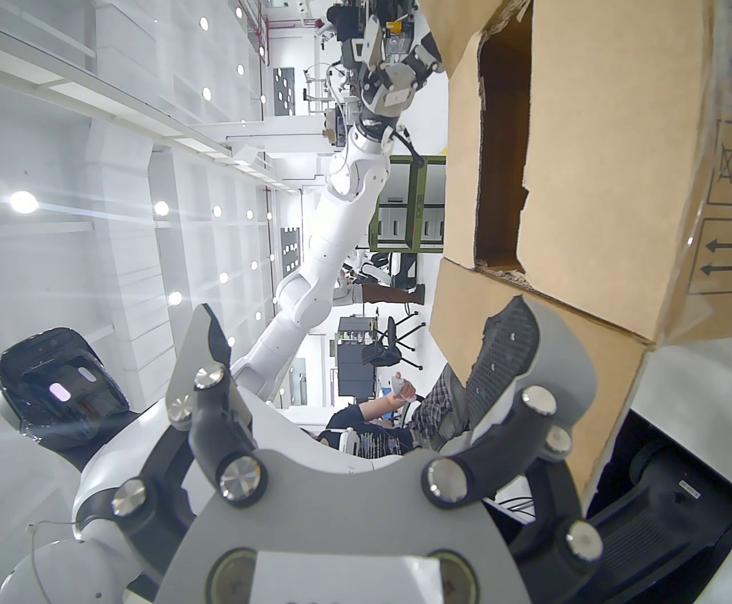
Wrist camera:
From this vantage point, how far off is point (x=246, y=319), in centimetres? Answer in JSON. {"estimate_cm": 637.6}
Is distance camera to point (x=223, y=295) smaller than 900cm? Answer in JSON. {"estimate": true}
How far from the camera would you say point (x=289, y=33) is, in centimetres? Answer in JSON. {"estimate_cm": 560.7}
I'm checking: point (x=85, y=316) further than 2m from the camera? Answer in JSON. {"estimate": true}
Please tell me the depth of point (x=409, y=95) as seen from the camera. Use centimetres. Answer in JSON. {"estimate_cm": 38.6}
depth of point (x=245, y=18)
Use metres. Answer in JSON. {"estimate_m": 5.231}
